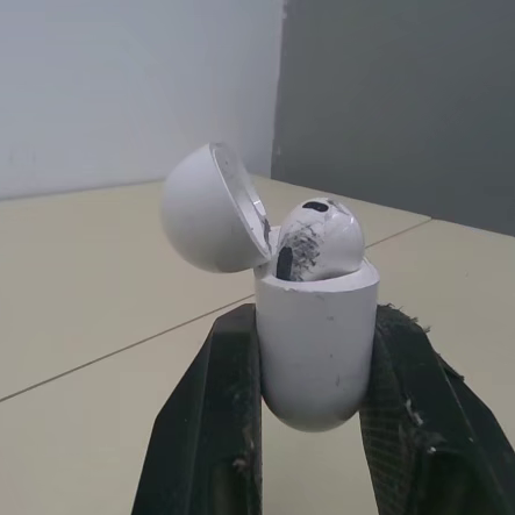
**position of the lid wrt camera, x right, y down, z forward, units mm?**
(-9, -10, 69)

